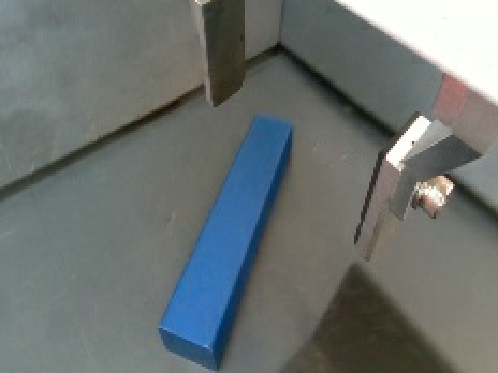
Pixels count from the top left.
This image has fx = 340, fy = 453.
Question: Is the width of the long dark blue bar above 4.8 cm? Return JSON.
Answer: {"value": false}

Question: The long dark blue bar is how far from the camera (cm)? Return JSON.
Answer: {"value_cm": 17.7}

